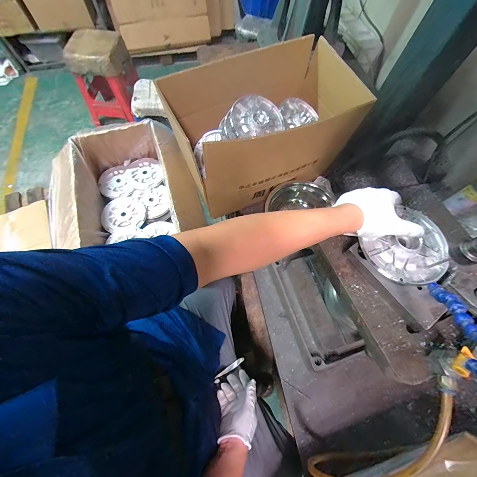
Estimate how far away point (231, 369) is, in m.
0.586
